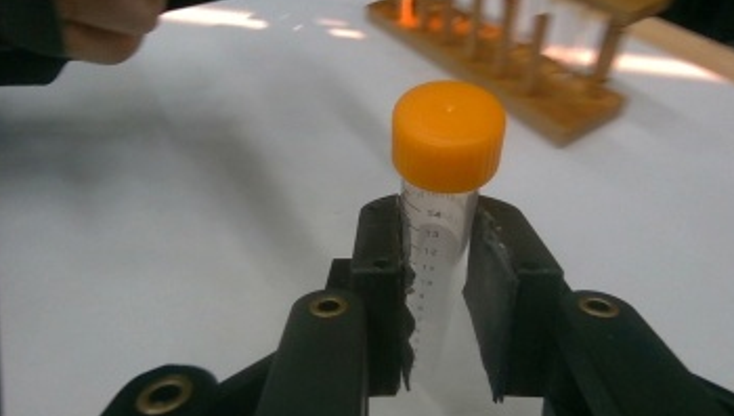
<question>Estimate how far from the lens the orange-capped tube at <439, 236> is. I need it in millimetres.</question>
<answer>80 mm</answer>
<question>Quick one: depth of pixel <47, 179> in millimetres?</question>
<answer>304 mm</answer>
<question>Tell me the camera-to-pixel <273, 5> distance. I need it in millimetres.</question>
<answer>468 mm</answer>
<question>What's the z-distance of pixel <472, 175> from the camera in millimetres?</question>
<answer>65 mm</answer>
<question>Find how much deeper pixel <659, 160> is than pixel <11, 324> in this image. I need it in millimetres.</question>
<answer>56 mm</answer>
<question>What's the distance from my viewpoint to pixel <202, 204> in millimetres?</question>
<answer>280 mm</answer>
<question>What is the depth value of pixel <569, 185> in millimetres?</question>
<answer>274 mm</answer>
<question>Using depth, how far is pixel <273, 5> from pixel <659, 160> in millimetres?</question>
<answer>381 mm</answer>
